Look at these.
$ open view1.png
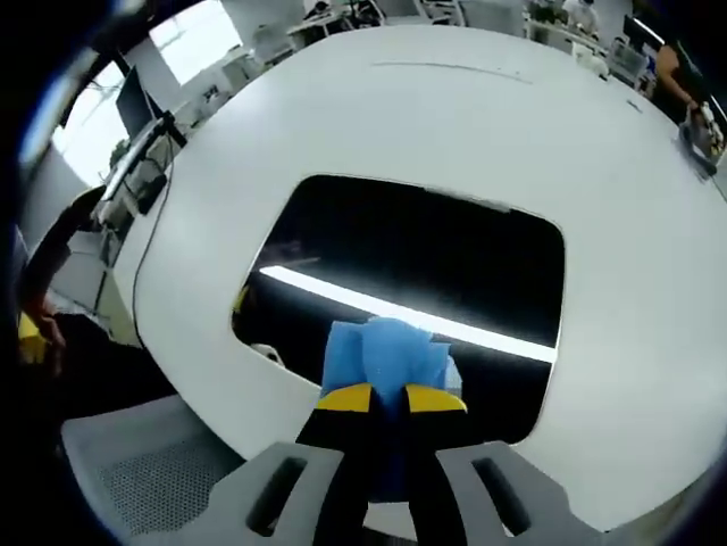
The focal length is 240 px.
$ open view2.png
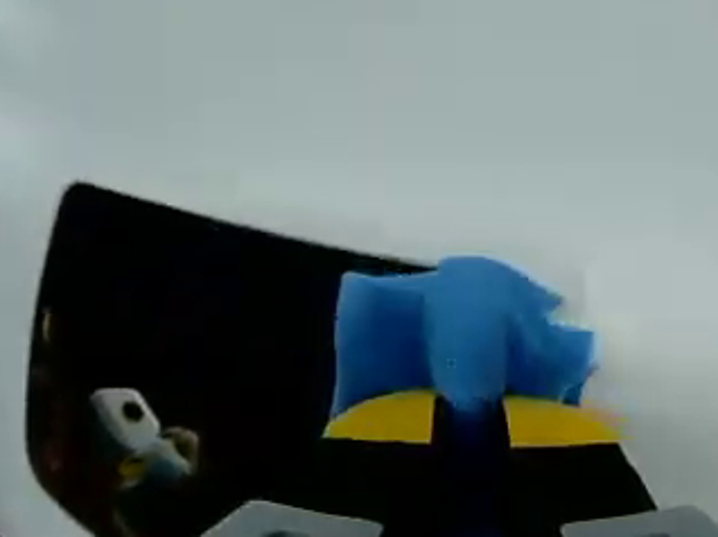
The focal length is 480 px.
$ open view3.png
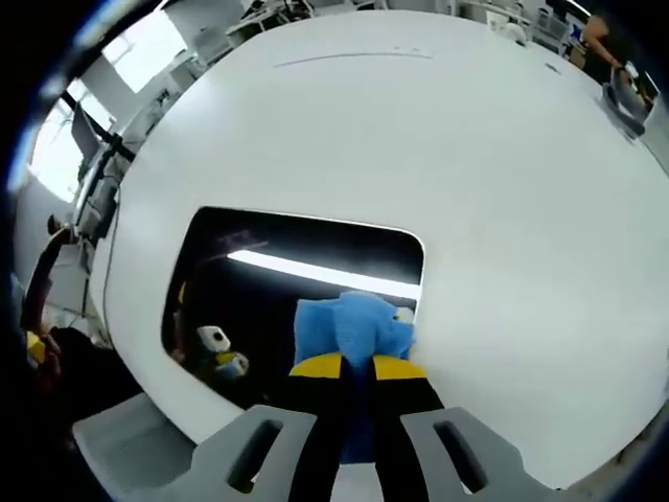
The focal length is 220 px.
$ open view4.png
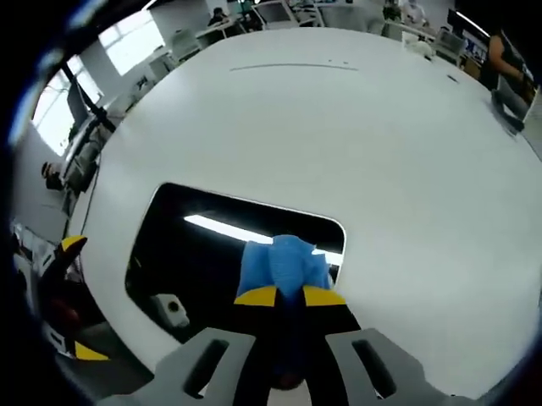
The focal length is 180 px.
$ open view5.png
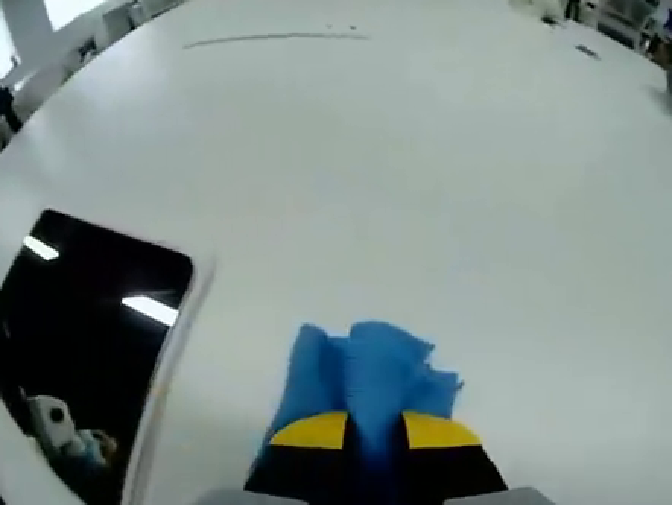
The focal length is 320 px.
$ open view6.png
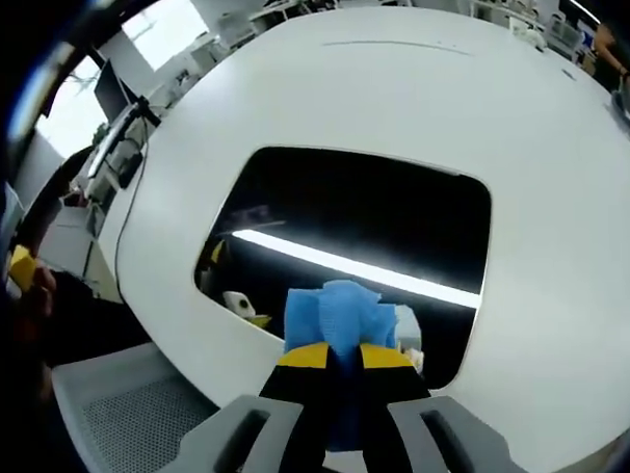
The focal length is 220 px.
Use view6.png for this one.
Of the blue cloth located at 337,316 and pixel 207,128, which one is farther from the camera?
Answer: pixel 207,128
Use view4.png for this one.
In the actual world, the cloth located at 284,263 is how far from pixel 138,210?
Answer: 22.3 cm
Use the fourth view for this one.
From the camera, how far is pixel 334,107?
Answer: 20.9 cm
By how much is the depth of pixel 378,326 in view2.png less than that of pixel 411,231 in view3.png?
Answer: 2.6 cm
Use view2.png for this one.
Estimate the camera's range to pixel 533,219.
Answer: 13.7 cm
